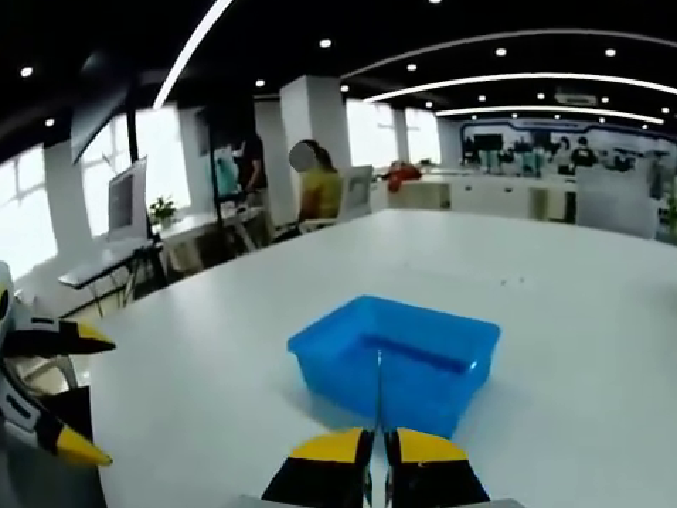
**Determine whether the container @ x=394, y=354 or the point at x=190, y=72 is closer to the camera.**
The container @ x=394, y=354

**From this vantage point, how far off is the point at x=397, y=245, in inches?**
About 28.2 in

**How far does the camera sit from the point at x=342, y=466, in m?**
About 0.069 m

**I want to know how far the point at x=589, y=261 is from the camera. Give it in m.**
About 0.460 m

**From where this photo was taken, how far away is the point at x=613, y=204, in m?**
About 1.014 m

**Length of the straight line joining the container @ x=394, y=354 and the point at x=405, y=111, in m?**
About 5.847 m

